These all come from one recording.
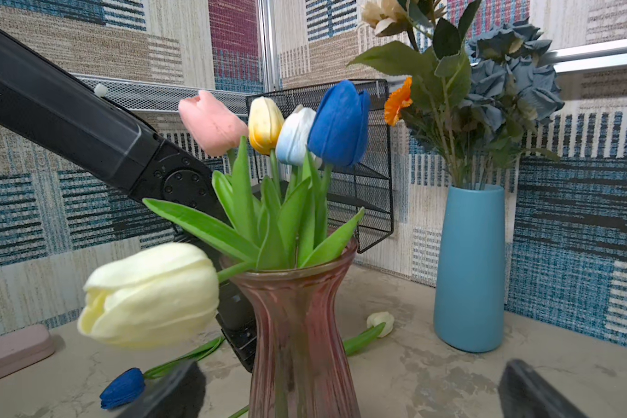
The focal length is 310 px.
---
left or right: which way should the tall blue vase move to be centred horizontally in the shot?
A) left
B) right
A) left
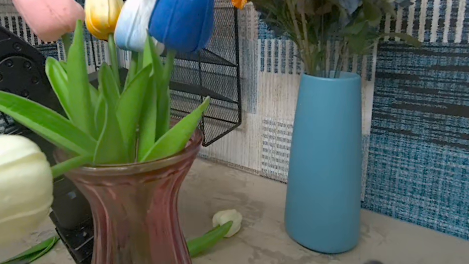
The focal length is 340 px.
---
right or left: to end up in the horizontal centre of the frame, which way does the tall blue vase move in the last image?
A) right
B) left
B) left
